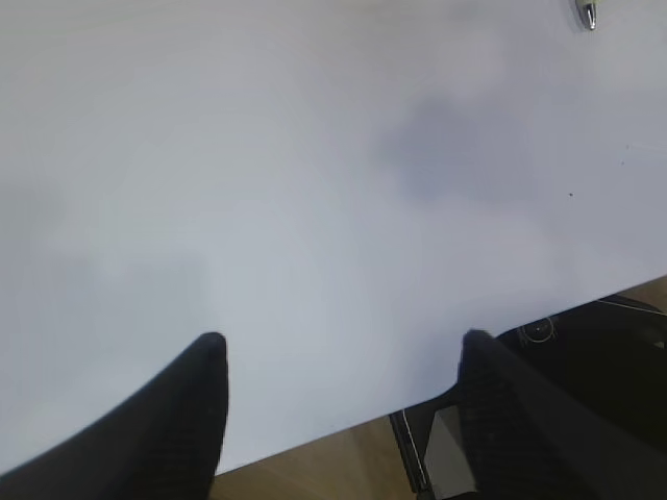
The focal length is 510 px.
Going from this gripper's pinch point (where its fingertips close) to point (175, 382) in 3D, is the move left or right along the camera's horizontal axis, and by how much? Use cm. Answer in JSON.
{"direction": "left", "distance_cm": 3.1}

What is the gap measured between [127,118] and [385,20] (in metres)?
0.192

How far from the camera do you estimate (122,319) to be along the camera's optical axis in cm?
35.0

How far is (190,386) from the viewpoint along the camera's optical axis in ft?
0.305

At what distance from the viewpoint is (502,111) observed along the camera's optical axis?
1.149 ft

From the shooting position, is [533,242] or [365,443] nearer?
[533,242]

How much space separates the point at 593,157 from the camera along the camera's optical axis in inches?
13.58

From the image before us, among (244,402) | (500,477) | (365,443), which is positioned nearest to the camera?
(500,477)

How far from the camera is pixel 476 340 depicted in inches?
4.38

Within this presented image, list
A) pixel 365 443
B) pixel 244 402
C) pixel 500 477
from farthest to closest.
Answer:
pixel 365 443, pixel 244 402, pixel 500 477

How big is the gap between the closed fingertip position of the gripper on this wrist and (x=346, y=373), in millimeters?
227

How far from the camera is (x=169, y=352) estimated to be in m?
0.346

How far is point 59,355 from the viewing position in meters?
0.349

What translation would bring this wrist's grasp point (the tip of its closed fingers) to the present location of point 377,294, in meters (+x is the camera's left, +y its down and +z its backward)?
(-0.027, 0.009, -0.223)

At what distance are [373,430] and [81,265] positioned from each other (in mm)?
913

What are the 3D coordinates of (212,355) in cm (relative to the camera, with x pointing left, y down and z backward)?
(2.5, 2.5, -10.5)

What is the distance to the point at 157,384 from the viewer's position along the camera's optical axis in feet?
0.303

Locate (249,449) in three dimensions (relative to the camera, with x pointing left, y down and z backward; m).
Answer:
(0.055, 0.142, -0.338)

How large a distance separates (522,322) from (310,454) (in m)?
0.921

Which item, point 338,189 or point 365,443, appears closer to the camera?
point 338,189

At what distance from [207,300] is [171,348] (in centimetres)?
4.0

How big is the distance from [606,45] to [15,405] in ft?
1.535

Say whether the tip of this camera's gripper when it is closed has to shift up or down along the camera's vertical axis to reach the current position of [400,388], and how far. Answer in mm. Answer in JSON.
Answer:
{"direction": "down", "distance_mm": 70}

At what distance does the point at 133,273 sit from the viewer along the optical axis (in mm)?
352

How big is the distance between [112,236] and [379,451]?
93.8 centimetres

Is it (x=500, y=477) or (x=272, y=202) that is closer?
(x=500, y=477)

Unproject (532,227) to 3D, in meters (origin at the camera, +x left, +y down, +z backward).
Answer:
(-0.132, -0.004, -0.343)
